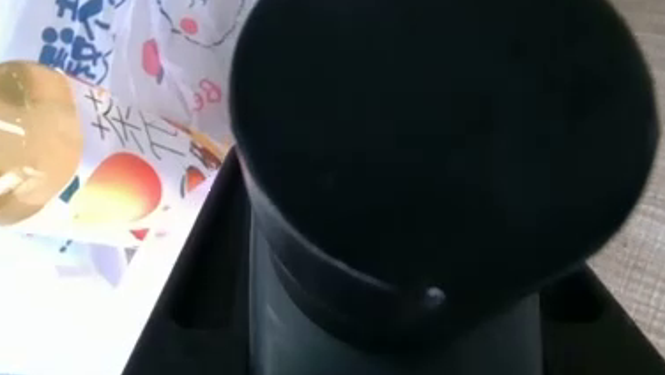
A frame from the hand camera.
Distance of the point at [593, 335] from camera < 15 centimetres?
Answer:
Yes
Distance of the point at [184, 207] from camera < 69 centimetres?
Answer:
Yes
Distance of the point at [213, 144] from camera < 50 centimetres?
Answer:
Yes
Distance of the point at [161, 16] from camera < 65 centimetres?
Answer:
Yes
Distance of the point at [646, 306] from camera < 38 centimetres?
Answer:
Yes
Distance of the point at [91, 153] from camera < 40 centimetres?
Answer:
Yes
